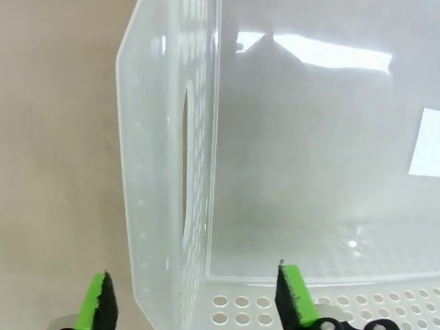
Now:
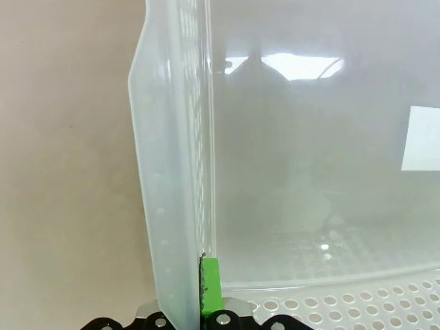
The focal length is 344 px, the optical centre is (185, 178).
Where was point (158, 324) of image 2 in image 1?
on the gripper
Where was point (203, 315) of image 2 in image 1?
on the gripper
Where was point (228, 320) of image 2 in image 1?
on the gripper
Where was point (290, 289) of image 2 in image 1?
out of view
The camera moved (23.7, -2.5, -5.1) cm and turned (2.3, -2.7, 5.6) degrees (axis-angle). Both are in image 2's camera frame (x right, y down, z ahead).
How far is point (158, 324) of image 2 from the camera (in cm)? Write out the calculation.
Same point in image 1: it moves with the camera, so can't triangulate
Depth ≈ 9.8 cm
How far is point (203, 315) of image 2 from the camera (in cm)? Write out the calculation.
Same point in image 1: it moves with the camera, so can't triangulate
Depth ≈ 10.4 cm
